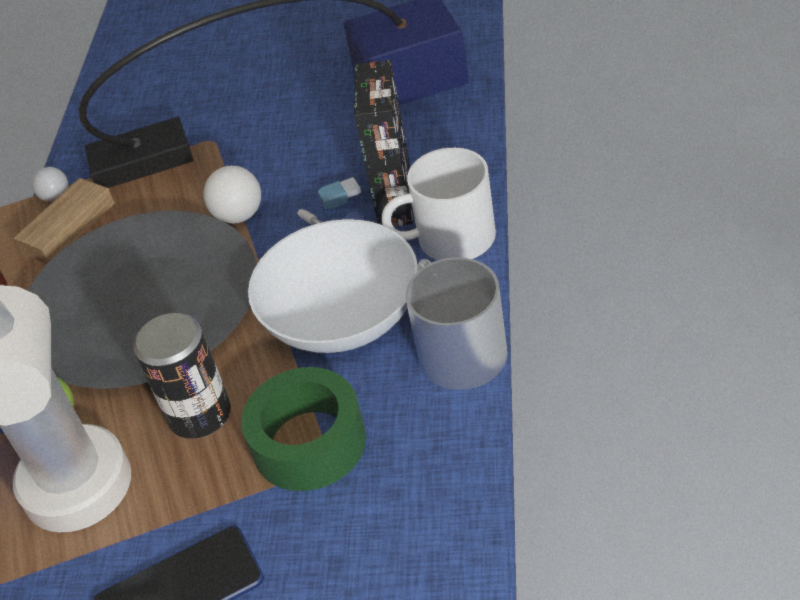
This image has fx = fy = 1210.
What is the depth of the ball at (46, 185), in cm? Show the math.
Actual size ~ 4.1 cm
Endpoints: (37, 195), (61, 171)
Size in the image = sqrt((61 - 37)**2 + (195 - 171)**2) = 34 px
Distance = focal length * actual size / size in the image = 1210 * 4.1 / 34 = 145.9 cm
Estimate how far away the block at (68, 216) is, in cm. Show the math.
Actual size ~ 12.4 cm
Endpoints: (26, 255), (102, 186)
Size in the image = sqrt((102 - 26)**2 + (255 - 186)**2) = 103 px
Distance = focal length * actual size / size in the image = 1210 * 12.4 / 103 = 145.7 cm
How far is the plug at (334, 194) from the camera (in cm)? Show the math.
Actual size ~ 4.9 cm
Endpoints: (320, 200), (358, 185)
Size in the image = sqrt((358 - 320)**2 + (200 - 185)**2) = 41 px
Distance = focal length * actual size / size in the image = 1210 * 4.9 / 41 = 144.6 cm
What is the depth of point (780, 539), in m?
1.908
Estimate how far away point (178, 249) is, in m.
1.403
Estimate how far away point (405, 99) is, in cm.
153.7
